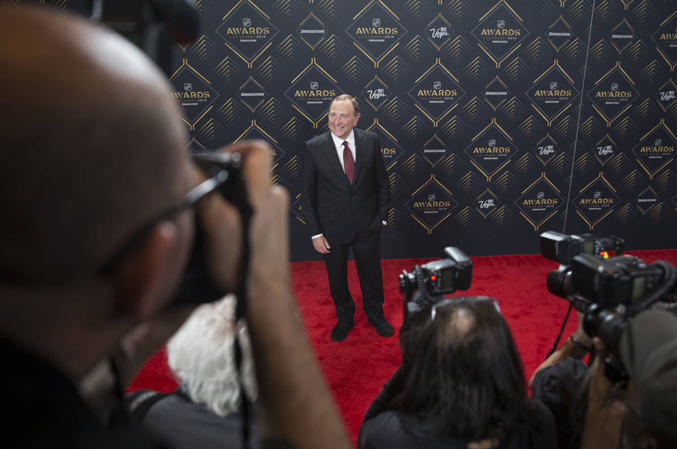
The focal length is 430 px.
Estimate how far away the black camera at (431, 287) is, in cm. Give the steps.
Opposite edges: (402, 295), (471, 260)
Physical size ≈ 25.9 cm
Apparent size = √((471 - 402)² + (295 - 260)²) = 77 px
Depth = focal length × physical size / apparent size = 430 × 25.9 / 77 = 144.6 cm
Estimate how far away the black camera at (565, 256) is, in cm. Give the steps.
Opposite edges: (539, 251), (623, 251)
Physical size ≈ 30.5 cm
Apparent size = 623 - 539 = 84 px
Depth = focal length × physical size / apparent size = 430 × 30.5 / 84 = 156.1 cm
